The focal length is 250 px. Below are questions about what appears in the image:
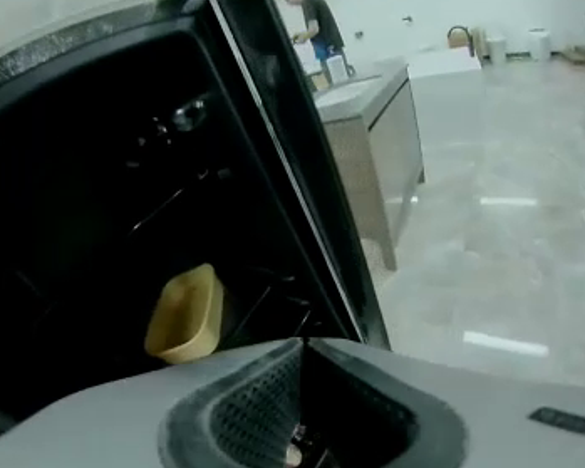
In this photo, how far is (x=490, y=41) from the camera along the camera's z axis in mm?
3015

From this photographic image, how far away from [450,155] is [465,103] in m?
0.43

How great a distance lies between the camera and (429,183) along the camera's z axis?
5.006 ft

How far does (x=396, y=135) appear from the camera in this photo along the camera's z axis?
1.01m

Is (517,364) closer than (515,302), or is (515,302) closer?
(517,364)

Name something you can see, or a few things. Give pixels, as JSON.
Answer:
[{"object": "mini fridge", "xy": [15, 225]}, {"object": "yellow container", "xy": [183, 311]}, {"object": "glass door", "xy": [287, 150]}]

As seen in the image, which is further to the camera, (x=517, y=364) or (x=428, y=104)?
(x=428, y=104)

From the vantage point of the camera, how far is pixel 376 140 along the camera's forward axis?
2.702ft

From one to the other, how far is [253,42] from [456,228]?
1.33 metres

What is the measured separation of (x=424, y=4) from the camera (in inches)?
122.77

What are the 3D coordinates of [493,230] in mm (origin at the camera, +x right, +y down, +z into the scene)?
(1004, -2, 1055)

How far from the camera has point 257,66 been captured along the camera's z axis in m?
0.20

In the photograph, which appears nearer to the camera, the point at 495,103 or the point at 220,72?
the point at 220,72

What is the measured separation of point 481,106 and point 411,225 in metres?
1.22

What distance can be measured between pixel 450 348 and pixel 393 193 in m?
0.66

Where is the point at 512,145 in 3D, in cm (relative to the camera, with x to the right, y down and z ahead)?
(166.3, -65.0, 145.7)

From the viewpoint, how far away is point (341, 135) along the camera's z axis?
0.80m

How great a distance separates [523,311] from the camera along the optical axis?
2.440 feet
